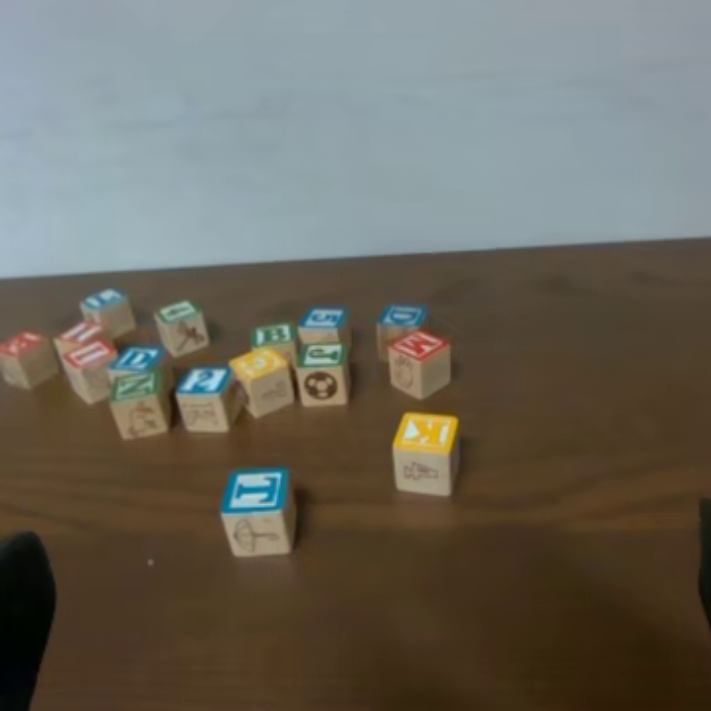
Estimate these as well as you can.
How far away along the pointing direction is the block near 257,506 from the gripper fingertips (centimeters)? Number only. 17.3
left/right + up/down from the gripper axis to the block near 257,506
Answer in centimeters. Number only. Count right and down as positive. [-5.1, 12.0]
